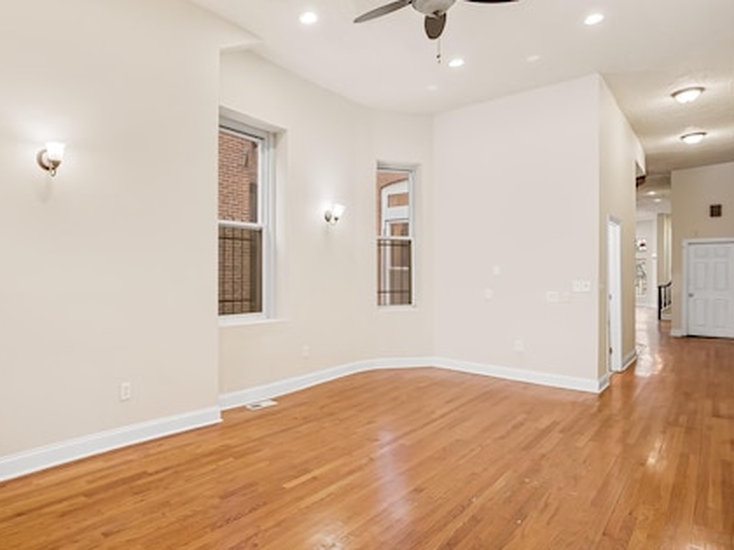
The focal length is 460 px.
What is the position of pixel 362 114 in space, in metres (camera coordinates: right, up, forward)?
(-0.11, 2.15, 6.28)

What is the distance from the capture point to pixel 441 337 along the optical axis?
6.72 m

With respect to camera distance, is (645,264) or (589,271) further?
(645,264)

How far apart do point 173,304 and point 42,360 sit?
3.47ft

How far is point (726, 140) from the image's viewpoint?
345 inches

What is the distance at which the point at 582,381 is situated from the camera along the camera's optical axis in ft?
18.3

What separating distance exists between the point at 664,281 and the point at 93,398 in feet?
54.7

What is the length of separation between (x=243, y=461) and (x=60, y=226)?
2067mm

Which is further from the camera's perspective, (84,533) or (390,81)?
(390,81)

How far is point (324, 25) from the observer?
418cm

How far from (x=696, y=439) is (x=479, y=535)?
2.66 meters

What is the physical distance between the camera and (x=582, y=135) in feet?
18.5

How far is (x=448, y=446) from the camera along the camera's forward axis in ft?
11.9

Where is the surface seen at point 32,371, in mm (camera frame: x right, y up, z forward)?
(-2196, -630, 2696)

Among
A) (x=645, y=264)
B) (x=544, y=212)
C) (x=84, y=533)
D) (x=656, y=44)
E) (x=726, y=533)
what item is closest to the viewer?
(x=84, y=533)

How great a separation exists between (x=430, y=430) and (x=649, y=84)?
16.0 feet

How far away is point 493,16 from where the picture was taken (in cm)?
421

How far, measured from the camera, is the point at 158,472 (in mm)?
2840

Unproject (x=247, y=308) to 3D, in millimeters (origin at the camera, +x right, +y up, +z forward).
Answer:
(-1324, -362, 4844)

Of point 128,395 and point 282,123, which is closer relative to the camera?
point 128,395

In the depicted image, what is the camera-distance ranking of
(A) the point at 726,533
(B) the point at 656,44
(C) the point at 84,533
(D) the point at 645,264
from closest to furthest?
(C) the point at 84,533 → (A) the point at 726,533 → (B) the point at 656,44 → (D) the point at 645,264

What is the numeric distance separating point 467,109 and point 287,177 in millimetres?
2913

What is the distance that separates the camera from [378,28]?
428 centimetres
